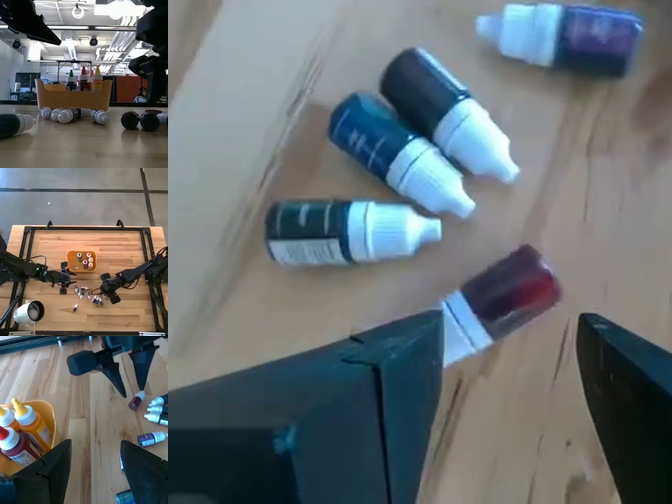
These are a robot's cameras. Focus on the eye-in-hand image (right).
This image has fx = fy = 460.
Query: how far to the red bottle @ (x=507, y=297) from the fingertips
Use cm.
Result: 1.7
